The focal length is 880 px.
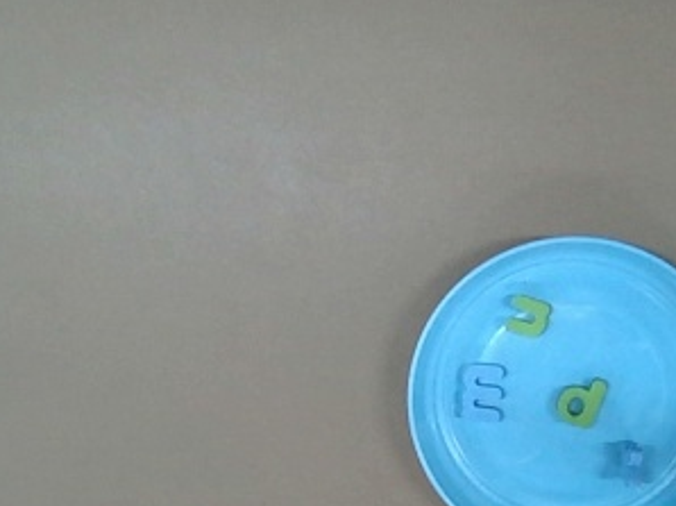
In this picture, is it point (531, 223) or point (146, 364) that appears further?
point (146, 364)

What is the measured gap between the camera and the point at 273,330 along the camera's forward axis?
1.894 ft

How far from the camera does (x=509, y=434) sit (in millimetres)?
548

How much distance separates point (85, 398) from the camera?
60.1cm

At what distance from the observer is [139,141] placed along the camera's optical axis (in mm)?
589

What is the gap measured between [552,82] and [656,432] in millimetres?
226

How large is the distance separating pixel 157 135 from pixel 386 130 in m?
0.150

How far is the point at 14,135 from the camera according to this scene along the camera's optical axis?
603 mm

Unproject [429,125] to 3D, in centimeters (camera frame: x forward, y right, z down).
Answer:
(55.6, 5.8, -7.9)

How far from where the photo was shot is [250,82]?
575mm

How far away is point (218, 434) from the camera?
0.586 meters

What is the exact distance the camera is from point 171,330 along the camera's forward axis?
1.933ft

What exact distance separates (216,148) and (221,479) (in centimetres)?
21.9

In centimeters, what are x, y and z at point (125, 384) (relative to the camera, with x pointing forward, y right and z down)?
(59.6, -14.2, 8.9)

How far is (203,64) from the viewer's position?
0.580 metres

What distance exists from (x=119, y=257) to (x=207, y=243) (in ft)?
0.201

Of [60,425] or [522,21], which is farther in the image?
[60,425]

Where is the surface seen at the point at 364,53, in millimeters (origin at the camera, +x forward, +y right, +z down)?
(562, 17, -124)

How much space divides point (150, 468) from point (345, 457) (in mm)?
134

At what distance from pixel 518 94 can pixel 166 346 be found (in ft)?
0.917

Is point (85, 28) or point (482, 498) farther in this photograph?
point (85, 28)
